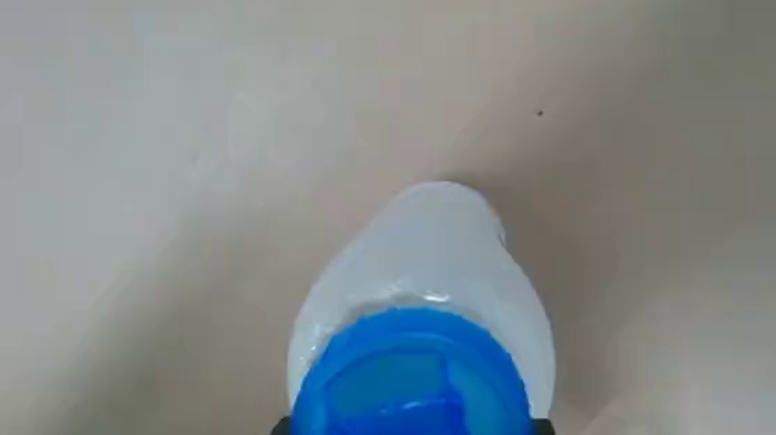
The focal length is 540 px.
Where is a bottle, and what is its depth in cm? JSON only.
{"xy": [422, 367], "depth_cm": 13.0}
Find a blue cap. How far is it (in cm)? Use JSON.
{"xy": [412, 423], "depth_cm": 12.6}
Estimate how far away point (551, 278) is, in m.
0.391
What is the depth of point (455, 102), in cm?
36.5
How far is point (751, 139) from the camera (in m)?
0.363
